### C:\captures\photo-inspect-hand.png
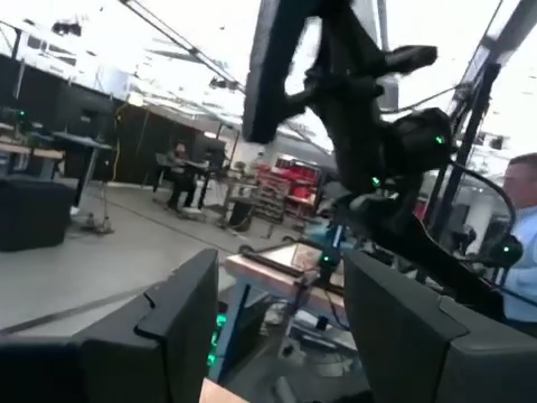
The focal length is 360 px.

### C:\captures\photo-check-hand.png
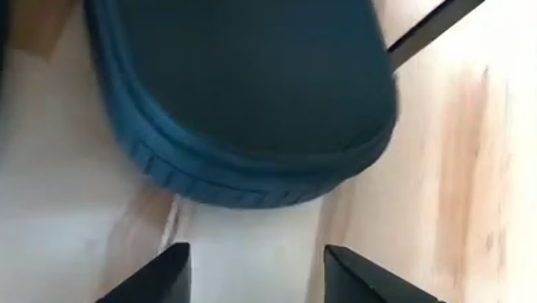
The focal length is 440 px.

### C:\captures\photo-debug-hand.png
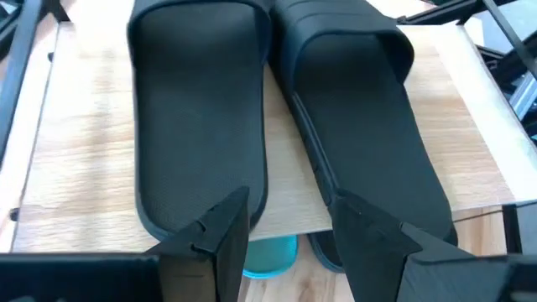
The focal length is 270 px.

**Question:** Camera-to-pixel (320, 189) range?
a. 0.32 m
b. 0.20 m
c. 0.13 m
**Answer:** b

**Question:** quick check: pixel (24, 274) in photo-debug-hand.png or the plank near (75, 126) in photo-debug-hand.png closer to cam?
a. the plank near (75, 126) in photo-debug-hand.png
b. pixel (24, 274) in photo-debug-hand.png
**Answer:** b

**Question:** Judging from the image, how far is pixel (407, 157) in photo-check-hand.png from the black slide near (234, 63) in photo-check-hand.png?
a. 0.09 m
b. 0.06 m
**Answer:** a

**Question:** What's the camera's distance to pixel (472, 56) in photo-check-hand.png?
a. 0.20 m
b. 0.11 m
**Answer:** a

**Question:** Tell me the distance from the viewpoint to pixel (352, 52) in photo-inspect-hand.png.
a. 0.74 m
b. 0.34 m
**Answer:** b

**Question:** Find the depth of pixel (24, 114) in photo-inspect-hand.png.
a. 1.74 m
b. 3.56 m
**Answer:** b

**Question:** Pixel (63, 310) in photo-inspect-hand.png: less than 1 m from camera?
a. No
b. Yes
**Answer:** a

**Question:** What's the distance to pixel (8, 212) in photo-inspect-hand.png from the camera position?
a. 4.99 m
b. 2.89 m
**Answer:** b

